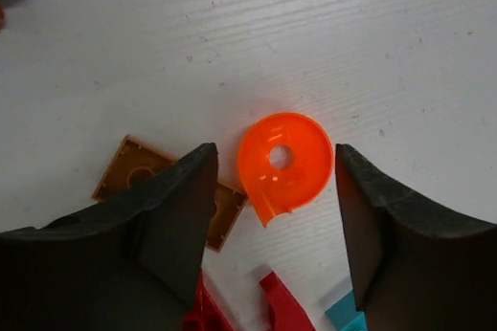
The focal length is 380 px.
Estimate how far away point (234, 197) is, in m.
0.182
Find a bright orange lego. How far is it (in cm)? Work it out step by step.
Pixel: (276, 190)
Opposite edges: (242, 183), (329, 138)
Apparent span = √((329 − 242)² + (183 − 138)²) = 98 px
Physical span ≈ 4.8 cm
Distance = focal length × physical span / apparent span = 380 × 4.8 / 98 = 18.6 cm
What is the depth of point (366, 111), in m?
0.210
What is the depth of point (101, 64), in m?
0.173
